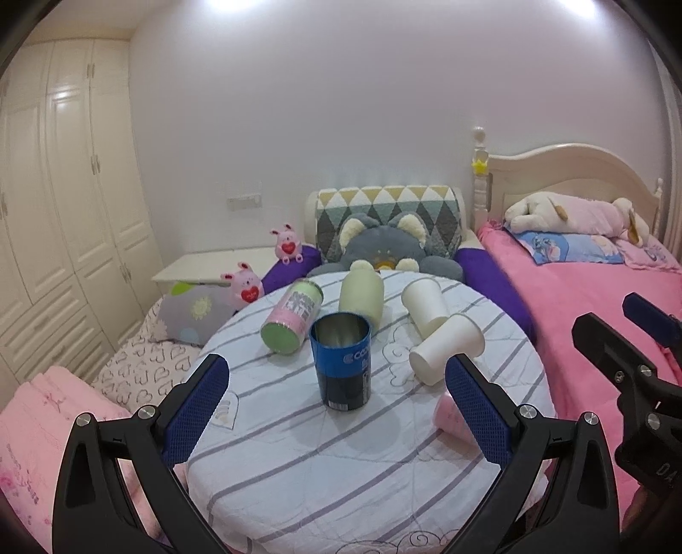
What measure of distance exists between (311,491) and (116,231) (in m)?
1.965

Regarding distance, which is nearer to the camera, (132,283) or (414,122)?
(414,122)

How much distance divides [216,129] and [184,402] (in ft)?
5.201

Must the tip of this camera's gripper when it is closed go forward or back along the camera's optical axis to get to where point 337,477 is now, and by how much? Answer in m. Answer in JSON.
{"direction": "forward", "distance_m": 0.081}

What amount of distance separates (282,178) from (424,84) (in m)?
0.871

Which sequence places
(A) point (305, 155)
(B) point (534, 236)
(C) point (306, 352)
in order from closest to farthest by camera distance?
(C) point (306, 352) < (B) point (534, 236) < (A) point (305, 155)

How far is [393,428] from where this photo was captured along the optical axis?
256 mm

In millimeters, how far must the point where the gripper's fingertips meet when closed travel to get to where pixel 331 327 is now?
159

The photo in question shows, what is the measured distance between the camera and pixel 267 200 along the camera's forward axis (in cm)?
138.4

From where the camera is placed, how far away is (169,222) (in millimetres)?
1600

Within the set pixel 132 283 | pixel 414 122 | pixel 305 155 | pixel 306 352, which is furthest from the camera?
pixel 132 283

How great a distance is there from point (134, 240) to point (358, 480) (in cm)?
204.5

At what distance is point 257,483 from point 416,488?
161mm

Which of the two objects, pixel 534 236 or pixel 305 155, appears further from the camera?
pixel 305 155

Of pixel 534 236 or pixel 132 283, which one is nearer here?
pixel 534 236

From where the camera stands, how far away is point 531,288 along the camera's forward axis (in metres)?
0.680

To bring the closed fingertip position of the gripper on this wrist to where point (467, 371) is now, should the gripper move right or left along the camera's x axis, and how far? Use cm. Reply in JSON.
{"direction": "right", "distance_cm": 5.1}

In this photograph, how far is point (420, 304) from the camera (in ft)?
1.258

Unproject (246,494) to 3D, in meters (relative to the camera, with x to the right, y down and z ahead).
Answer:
(-0.092, 0.221, 0.192)

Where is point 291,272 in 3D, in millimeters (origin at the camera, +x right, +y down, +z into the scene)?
(-164, -26, 976)

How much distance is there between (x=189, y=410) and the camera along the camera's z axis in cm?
7.2

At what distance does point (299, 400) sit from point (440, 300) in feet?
0.823

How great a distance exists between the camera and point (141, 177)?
4.777 ft

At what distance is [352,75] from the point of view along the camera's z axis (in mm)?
956

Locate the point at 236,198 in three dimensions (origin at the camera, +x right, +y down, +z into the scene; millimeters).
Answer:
(-580, -478, 1415)

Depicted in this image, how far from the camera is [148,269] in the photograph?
164.8cm

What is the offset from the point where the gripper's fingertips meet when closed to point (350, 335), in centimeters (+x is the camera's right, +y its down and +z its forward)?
(1.6, 2.8, 16.2)
